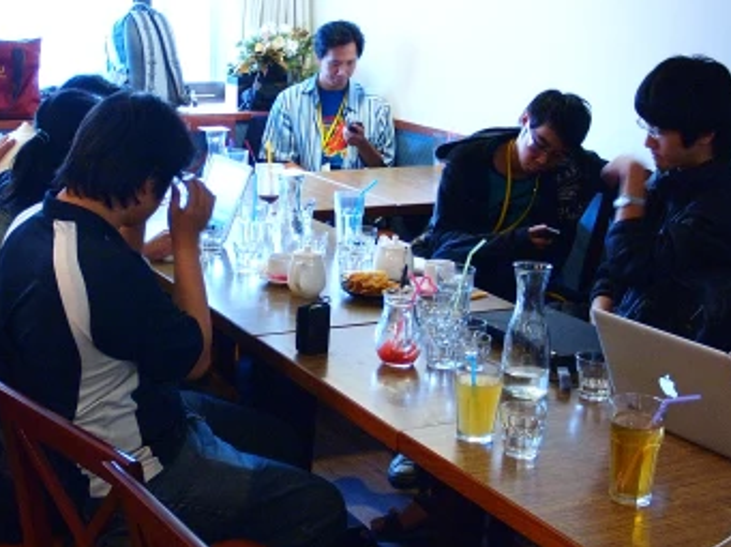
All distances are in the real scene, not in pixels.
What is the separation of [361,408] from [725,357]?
0.62 m

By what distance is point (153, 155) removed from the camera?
2.21m

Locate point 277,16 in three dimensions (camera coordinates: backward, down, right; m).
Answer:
(-6.29, -1.34, -0.46)

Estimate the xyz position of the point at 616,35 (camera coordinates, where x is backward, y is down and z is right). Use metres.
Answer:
(-4.50, -0.87, 0.90)

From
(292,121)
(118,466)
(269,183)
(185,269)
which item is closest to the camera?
(118,466)

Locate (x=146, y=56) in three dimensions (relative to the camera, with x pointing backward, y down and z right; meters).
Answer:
(-5.65, -1.03, -1.03)

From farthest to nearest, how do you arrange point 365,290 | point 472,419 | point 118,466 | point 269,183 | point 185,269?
point 269,183, point 365,290, point 185,269, point 472,419, point 118,466

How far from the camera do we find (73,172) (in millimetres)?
2195

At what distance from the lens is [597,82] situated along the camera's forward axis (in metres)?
4.60

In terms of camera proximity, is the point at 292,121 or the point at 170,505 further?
the point at 292,121

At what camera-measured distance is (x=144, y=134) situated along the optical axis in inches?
86.7

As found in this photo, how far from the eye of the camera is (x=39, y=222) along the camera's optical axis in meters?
2.15

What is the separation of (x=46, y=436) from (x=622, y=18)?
331 cm

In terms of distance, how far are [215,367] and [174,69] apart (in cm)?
230

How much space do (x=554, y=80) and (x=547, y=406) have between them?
283 cm

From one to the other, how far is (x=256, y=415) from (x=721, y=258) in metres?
1.17

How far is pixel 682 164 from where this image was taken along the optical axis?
308 centimetres

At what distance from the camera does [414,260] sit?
2.94 m

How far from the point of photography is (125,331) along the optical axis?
6.90 feet

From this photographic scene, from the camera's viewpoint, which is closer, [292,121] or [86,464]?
[86,464]

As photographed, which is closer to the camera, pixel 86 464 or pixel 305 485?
pixel 86 464

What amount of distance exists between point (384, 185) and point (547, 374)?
2.37 meters

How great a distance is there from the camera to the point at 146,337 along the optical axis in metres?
2.13
